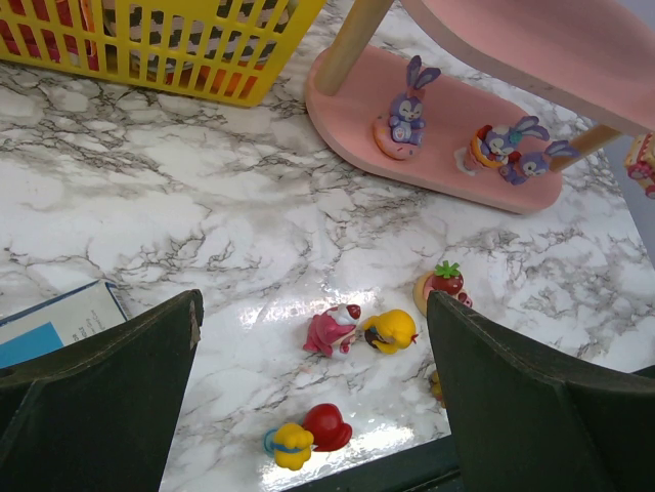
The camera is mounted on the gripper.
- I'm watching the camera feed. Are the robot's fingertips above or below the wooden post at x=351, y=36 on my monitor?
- Below.
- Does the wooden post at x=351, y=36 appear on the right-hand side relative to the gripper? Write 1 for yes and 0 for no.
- 1
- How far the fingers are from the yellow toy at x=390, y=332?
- Around 0.226m.
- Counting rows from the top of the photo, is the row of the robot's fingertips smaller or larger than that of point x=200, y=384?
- Smaller.
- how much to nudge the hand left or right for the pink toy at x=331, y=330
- Right 0.007m.
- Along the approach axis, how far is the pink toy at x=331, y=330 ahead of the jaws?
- Around 0.082m.
